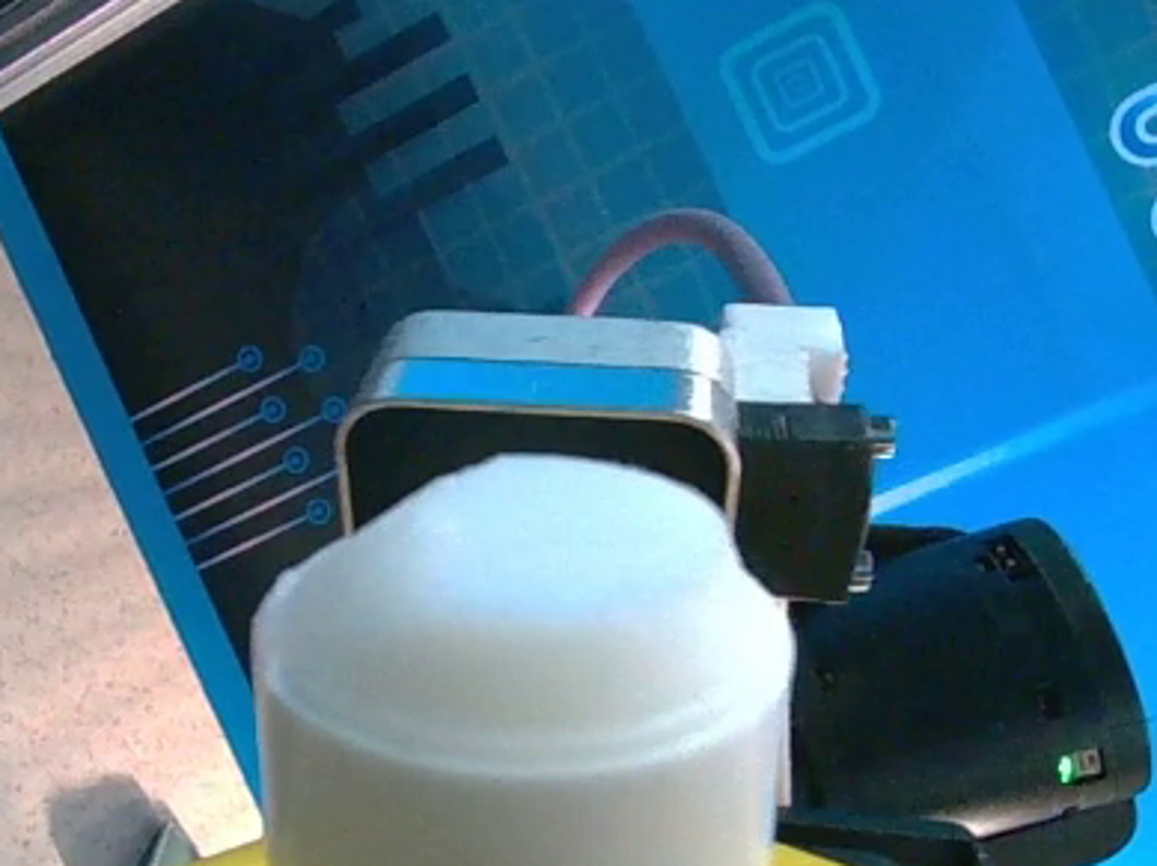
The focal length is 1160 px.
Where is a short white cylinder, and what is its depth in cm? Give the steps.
Pixel: (521, 685)
Edge pixels: (269, 815), (771, 815)
Size in pixels = 771 − 269 = 502 px
Real size ≈ 2.3 cm
Depth = focal length × real size ÷ size in pixels = 1160 × 2.3 ÷ 502 = 5.3 cm
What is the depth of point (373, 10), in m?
0.731
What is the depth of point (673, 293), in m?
0.704
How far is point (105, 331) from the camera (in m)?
0.792
